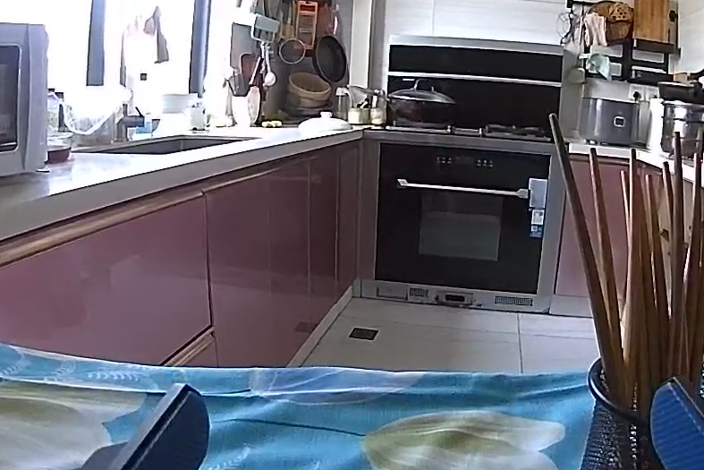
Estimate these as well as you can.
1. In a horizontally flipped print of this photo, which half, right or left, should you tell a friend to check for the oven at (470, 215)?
left
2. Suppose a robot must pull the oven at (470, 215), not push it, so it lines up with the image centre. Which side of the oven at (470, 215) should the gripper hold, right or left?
left
